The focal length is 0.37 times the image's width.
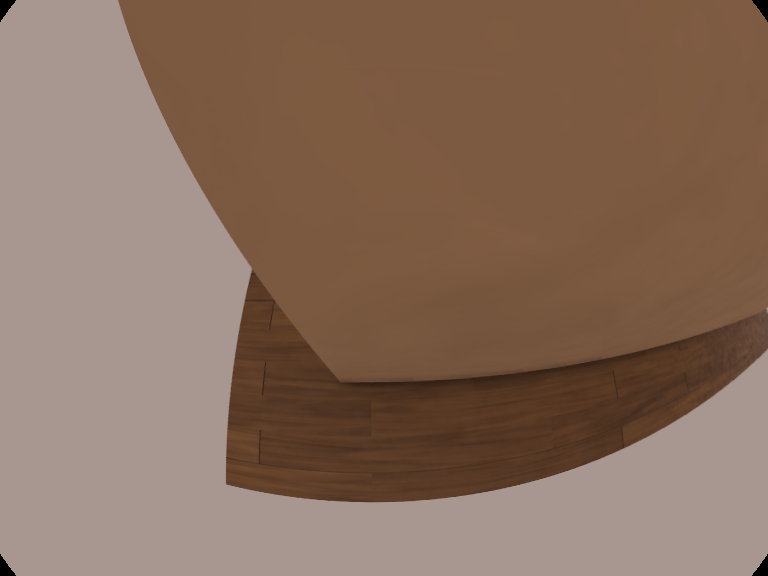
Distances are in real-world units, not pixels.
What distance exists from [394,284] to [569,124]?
9.00 inches

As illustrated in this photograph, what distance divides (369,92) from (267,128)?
0.206 ft

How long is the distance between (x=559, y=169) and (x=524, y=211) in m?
0.048

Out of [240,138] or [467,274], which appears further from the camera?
[467,274]

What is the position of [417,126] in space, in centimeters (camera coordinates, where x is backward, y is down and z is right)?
(-14.2, -9.2, 1.9)

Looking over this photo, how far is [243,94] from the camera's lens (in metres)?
0.114

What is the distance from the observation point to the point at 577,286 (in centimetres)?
31.9

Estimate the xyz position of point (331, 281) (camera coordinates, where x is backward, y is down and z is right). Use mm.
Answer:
(-298, -7, -56)

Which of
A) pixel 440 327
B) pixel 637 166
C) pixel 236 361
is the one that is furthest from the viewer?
pixel 236 361

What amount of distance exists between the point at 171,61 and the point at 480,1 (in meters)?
0.158

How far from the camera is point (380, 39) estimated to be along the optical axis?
0.096m

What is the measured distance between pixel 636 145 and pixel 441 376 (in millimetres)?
793

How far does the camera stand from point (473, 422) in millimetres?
813

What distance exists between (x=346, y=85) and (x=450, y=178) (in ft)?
0.303

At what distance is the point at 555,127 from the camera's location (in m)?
0.132

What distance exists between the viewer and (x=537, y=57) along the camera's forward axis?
0.312 ft

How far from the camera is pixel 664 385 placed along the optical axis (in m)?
0.806

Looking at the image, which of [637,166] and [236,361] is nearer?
[637,166]

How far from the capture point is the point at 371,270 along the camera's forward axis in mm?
280

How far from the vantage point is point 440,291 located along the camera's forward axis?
0.323 m

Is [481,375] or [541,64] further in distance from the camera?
[481,375]

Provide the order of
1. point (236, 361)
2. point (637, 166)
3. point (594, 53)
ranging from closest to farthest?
point (594, 53), point (637, 166), point (236, 361)

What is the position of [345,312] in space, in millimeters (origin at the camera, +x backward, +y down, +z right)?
(-371, 33, -51)
